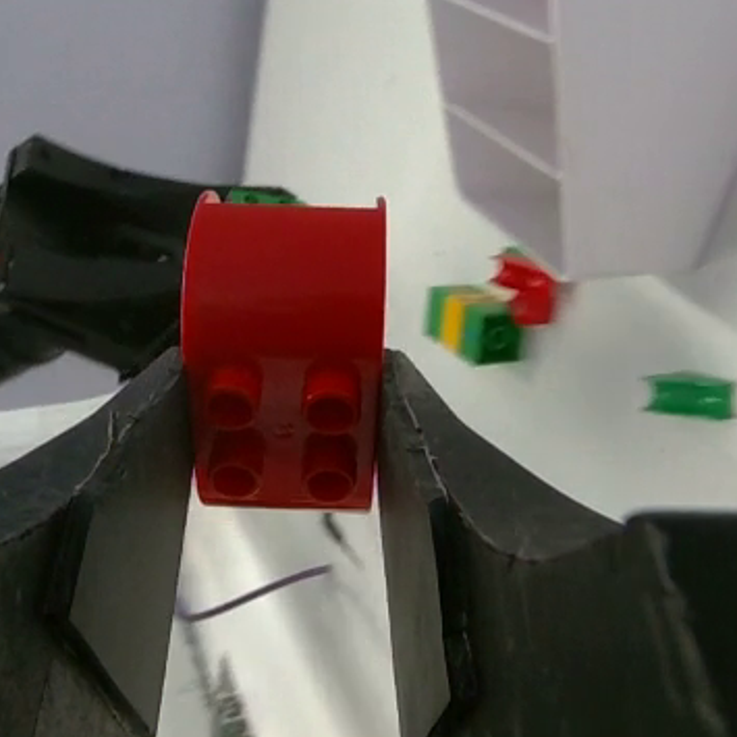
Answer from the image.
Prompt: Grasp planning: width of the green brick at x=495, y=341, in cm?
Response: 3.5cm

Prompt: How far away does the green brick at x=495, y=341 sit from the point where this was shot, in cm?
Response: 46.6cm

